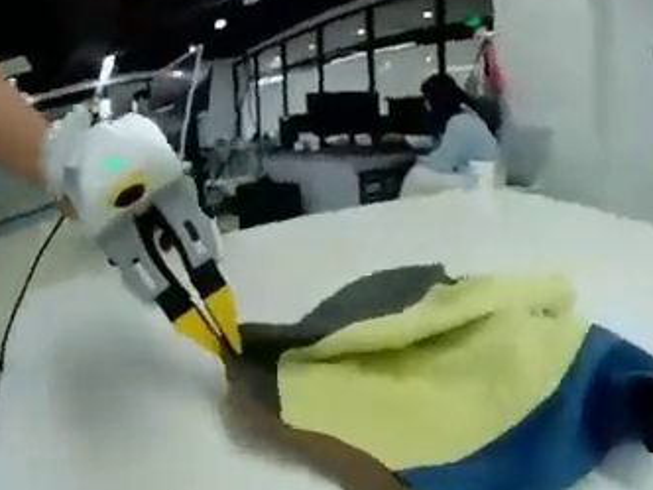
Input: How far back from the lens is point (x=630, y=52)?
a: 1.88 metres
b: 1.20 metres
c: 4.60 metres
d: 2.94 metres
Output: a
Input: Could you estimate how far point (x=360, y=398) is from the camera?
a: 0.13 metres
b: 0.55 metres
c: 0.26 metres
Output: c
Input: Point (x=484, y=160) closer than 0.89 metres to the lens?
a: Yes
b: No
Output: b
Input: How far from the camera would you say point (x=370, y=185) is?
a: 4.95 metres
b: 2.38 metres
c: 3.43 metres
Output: b
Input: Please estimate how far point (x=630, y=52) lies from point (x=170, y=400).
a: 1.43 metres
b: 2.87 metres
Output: b
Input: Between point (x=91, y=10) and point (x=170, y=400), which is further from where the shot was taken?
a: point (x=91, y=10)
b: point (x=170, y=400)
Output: a
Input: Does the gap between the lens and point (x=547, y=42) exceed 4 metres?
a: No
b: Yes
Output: a
